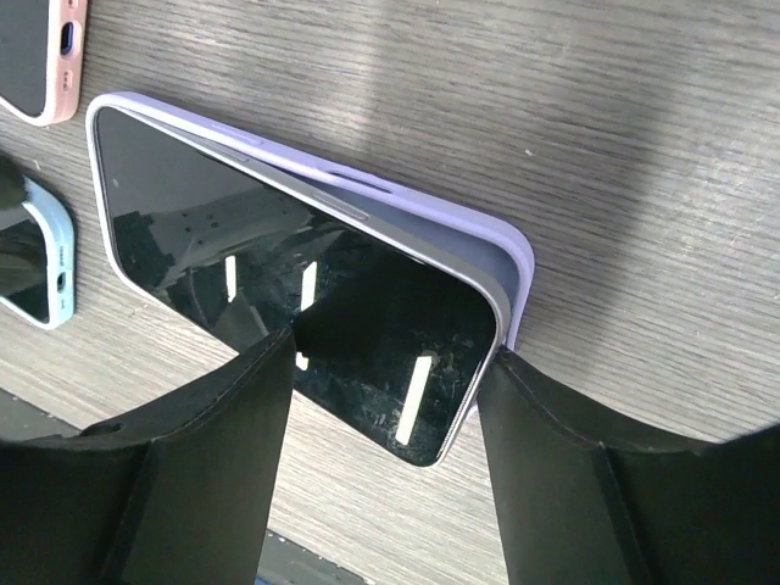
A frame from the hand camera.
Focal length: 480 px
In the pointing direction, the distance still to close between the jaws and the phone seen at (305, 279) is 0.8 cm.
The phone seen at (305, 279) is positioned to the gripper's left.
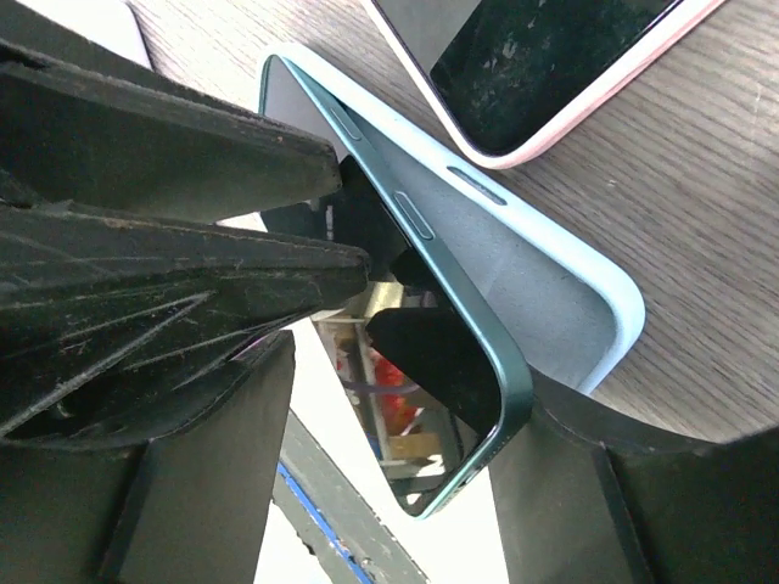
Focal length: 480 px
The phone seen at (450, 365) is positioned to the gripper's right.
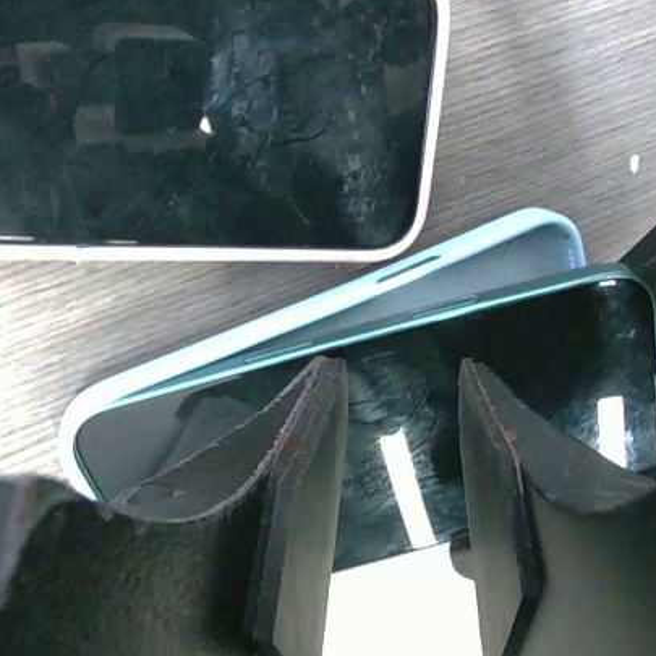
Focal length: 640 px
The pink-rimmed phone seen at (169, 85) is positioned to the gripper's left.
